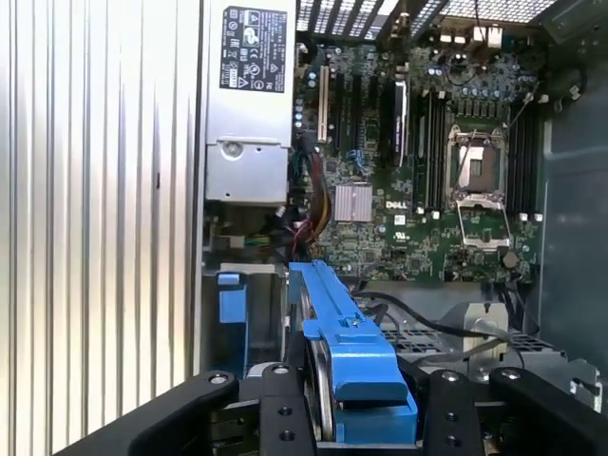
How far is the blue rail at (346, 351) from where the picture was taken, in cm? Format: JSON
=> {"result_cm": 10.8}
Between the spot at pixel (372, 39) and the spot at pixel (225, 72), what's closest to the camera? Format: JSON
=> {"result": "spot at pixel (225, 72)"}
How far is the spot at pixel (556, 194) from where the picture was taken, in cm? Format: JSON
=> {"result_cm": 46.4}
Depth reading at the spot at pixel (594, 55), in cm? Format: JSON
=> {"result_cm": 41.3}
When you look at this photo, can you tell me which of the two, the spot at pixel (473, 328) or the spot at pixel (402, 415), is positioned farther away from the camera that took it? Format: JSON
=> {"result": "spot at pixel (473, 328)"}
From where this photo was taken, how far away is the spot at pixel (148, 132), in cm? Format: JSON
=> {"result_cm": 46.2}
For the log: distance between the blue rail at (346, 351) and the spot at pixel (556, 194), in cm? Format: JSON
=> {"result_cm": 47.5}
